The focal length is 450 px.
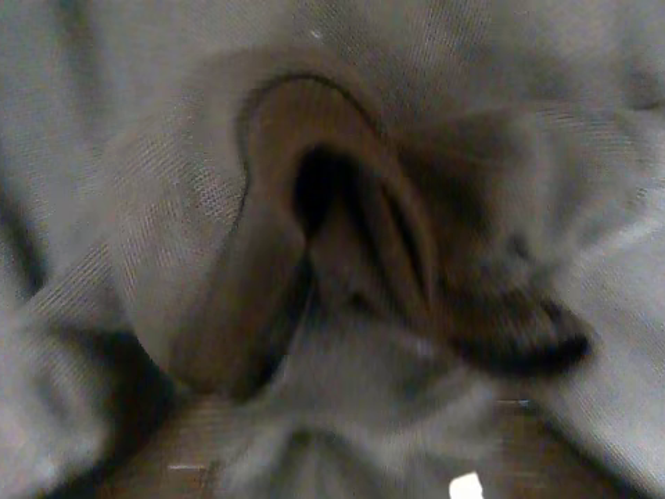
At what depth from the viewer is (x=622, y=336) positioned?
120mm

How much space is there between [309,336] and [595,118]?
8.6cm

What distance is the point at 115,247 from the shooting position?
0.12 m

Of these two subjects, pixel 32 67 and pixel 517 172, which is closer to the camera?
pixel 517 172

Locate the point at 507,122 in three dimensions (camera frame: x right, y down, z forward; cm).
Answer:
(4.0, -2.9, 10.1)

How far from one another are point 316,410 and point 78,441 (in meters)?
0.08

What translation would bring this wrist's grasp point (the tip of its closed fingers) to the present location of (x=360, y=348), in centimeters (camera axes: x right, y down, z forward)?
(0.1, -1.2, 0.7)

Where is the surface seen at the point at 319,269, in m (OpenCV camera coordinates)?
(-0.003, 0.004, 0.099)

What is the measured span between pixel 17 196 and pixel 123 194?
0.04 meters

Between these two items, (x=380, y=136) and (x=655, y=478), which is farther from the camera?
(x=655, y=478)

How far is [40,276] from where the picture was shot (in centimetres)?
13.0

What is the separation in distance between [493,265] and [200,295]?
69 mm

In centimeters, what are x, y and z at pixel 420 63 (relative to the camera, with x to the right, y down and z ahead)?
(2.2, -4.6, 10.9)

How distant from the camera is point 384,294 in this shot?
0.10 m

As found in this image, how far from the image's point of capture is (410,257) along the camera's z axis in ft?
0.33

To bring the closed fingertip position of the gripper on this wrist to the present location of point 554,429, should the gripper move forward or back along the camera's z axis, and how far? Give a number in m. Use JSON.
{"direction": "back", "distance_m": 0.023}

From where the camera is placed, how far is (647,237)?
0.11 metres

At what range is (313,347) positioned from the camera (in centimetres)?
10.3

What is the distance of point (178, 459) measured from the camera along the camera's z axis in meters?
0.08

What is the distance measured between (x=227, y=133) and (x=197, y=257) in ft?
0.10

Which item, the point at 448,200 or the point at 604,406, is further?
the point at 604,406

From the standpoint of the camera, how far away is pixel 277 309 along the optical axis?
0.335 ft

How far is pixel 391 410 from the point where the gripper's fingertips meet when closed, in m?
0.01

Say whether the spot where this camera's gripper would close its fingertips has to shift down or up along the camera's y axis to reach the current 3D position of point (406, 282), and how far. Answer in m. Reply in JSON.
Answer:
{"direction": "up", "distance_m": 0.027}

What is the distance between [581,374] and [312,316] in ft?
0.27
